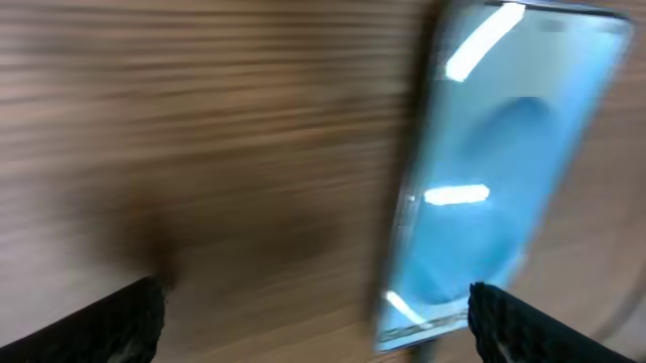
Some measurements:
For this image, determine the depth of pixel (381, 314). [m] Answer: 0.145m.
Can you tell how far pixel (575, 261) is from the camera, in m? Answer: 0.203m.
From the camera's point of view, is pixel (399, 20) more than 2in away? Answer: Yes.
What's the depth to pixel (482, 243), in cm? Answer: 13.9cm.
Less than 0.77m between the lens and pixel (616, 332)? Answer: Yes.
